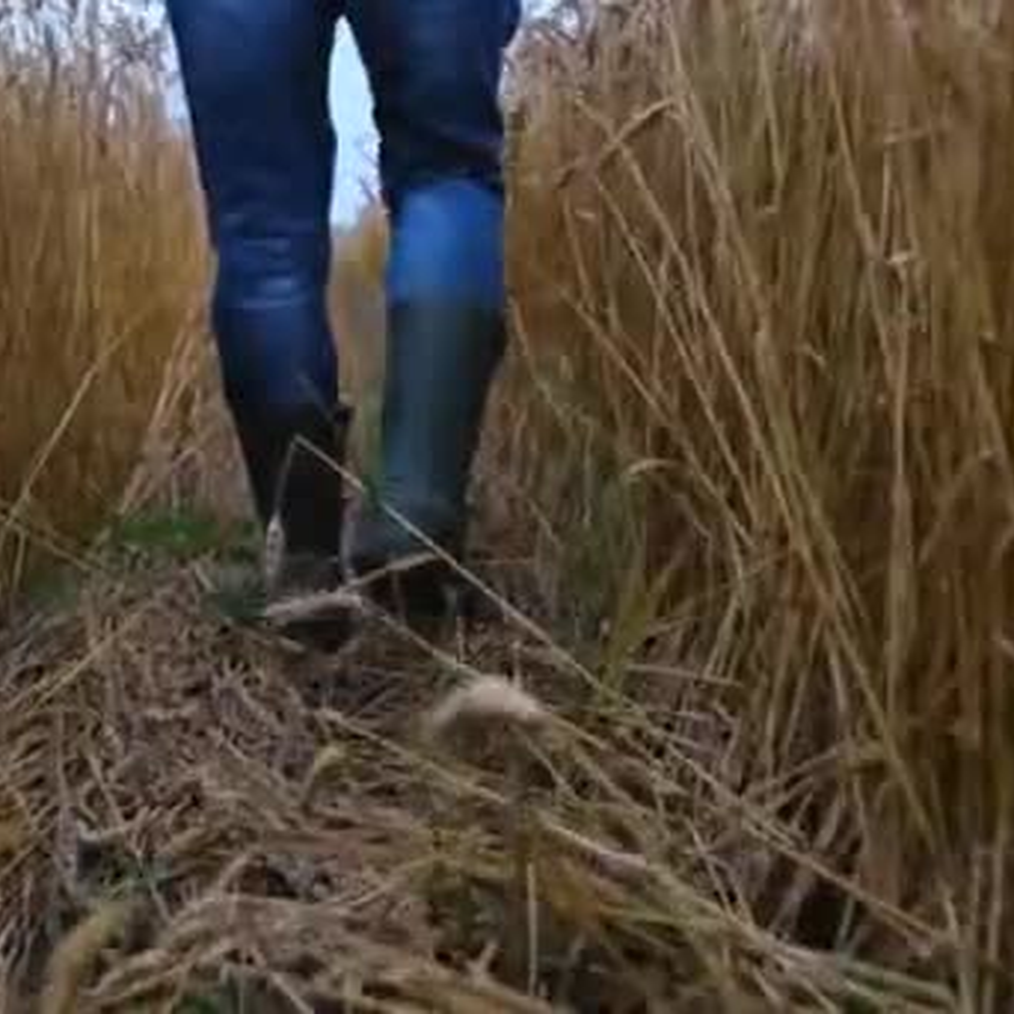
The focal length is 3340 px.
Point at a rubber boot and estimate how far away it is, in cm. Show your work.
Location: (425, 458)
Edge pixels: (401, 618), (449, 306)
Apparent span = √((449 - 401)² + (618 - 306)²) = 316 px
Real span ≈ 34.0 cm
Distance from the camera = focal length × real span / apparent span = 3340 × 34.0 / 316 = 359.4 cm
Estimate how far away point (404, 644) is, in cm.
357.2
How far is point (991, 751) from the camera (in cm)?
260.3
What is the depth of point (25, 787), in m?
3.220
